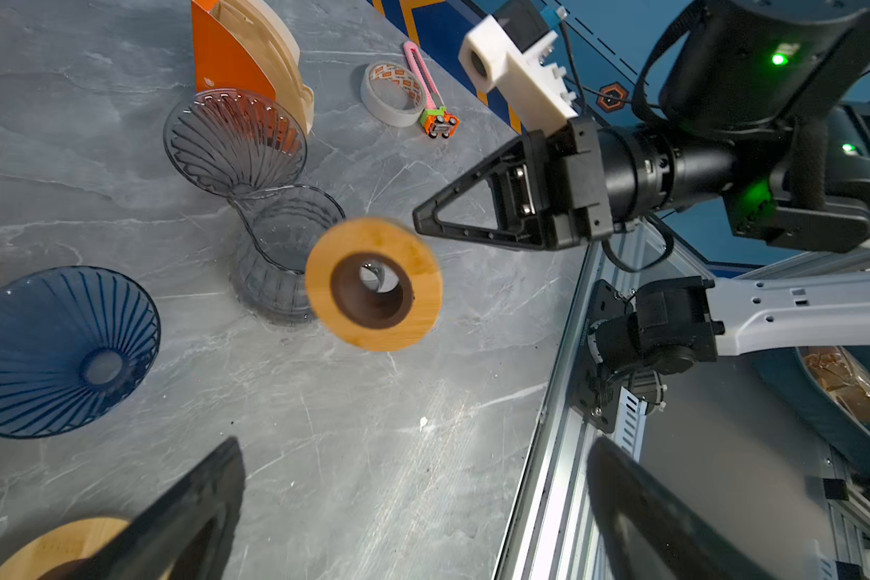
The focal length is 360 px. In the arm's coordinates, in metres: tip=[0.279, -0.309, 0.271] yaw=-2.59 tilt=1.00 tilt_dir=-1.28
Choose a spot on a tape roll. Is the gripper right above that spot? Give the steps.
Tape roll: pixel (382, 321)
Spot straight below the gripper: (299, 460)
Error right in the picture ≈ 0.025 m
Error up in the picture ≈ 0.073 m
Picture right, in the arm's axes = (cos(yaw), sin(yaw)) = (cos(-2.59), sin(-2.59)) = (-0.852, -0.524)
Picture up, in the arm's axes = (-sin(yaw), cos(yaw)) = (0.524, -0.852)
Move = error right · picture right + error up · picture up = 0.025 · (-0.852, -0.524) + 0.073 · (0.524, -0.852) = (0.017, -0.075) m
Goal = tip + move = (0.279, -0.309) + (0.017, -0.075) = (0.296, -0.384) m
Distance to move = √(0.017² + (-0.075)²) = 0.077 m
Lined up (within 0.02 m)? 0.077 ≥ 0.02, so no
